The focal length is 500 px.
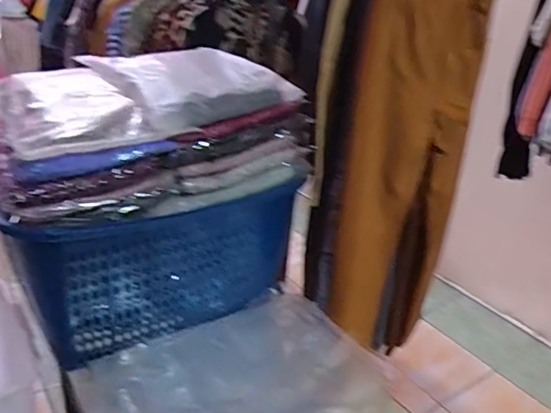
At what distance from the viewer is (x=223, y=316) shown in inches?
38.05

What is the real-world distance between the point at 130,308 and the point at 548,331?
1900 millimetres

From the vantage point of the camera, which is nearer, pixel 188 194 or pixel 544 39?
pixel 188 194

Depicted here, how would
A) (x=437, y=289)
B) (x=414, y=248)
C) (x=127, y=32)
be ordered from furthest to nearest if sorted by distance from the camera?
(x=437, y=289), (x=127, y=32), (x=414, y=248)

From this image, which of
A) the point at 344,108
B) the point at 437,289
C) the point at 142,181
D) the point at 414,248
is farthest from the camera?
the point at 437,289

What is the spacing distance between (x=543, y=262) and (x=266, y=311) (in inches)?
60.57

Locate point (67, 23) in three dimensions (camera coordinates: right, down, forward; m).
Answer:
(-0.644, -0.567, 1.539)

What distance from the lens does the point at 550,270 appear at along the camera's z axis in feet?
6.678

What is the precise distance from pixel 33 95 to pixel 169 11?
0.477m

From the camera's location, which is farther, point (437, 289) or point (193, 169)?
point (437, 289)

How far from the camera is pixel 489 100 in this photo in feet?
6.010

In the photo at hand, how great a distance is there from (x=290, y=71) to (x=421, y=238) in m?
0.540

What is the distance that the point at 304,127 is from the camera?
0.887 meters

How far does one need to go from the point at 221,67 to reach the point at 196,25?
0.374 metres

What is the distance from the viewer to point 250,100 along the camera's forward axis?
0.830m

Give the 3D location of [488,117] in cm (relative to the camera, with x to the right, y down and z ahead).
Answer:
(80.8, -33.9, 188.8)

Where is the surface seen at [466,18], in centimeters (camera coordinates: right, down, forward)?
(33.6, -33.0, 87.2)

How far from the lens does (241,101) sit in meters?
0.823

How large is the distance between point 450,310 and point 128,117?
80.22 inches

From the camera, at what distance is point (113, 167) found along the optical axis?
73.4 cm

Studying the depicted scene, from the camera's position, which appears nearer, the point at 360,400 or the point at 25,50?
the point at 360,400

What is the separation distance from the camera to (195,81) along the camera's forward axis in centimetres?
80.9

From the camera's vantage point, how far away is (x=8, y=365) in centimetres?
116.5
